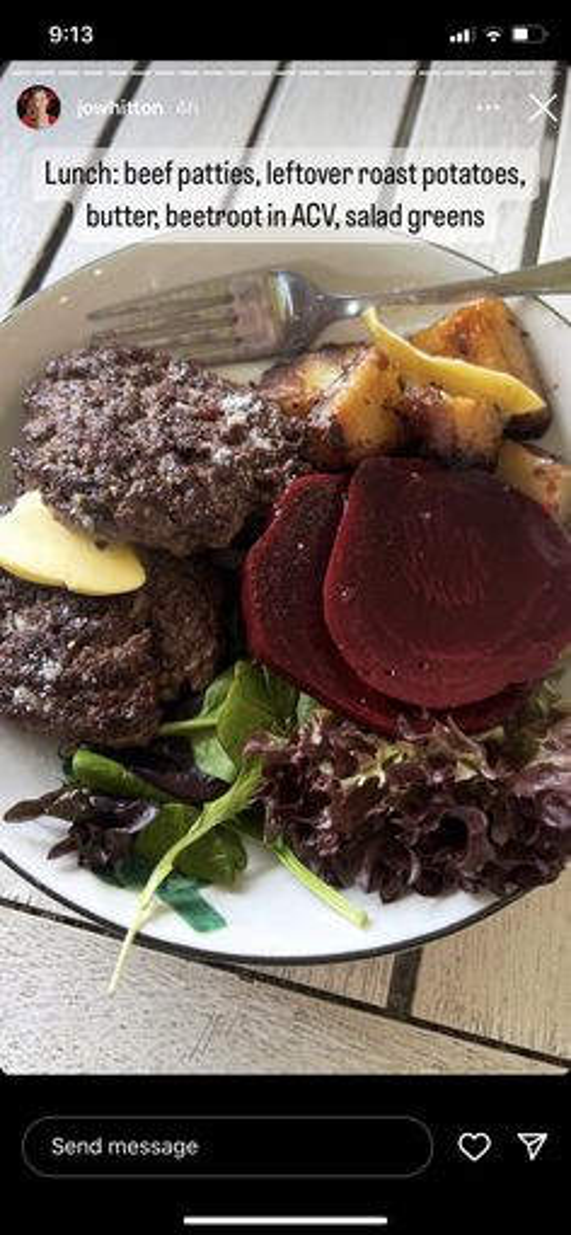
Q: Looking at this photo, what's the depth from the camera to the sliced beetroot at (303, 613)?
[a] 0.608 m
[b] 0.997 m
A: a
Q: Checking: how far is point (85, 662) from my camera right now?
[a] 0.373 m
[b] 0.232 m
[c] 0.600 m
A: c
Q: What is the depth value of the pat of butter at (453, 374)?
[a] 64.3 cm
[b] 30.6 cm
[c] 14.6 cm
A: a
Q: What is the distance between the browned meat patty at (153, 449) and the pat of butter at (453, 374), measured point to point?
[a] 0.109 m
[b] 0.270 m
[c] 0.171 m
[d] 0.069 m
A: a
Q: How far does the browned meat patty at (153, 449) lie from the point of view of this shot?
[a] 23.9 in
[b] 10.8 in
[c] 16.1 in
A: a
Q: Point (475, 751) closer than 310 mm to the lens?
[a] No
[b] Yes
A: a
